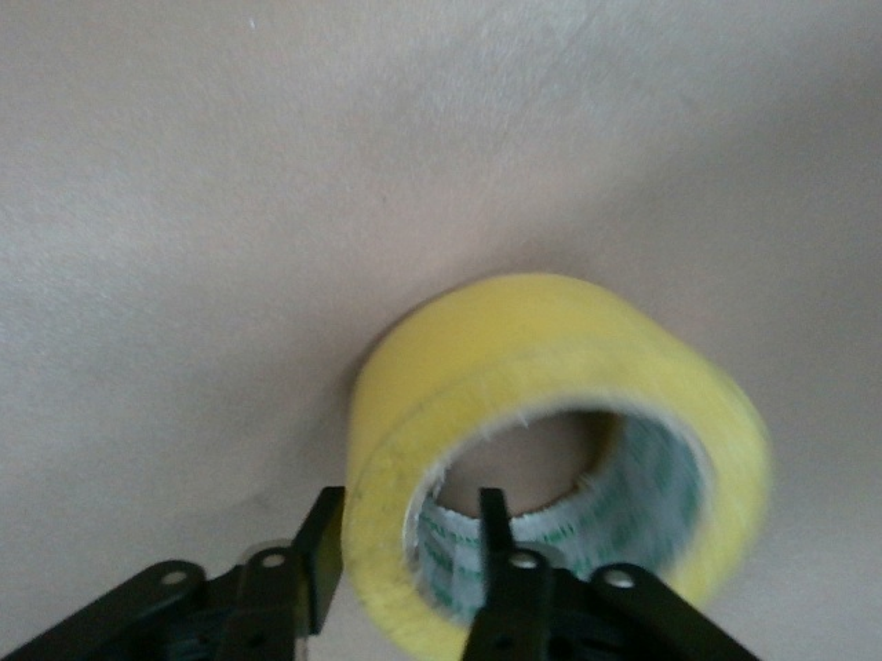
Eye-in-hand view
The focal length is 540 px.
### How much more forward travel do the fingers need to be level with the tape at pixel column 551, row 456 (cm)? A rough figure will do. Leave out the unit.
2

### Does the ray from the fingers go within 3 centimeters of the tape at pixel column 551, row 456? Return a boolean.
False

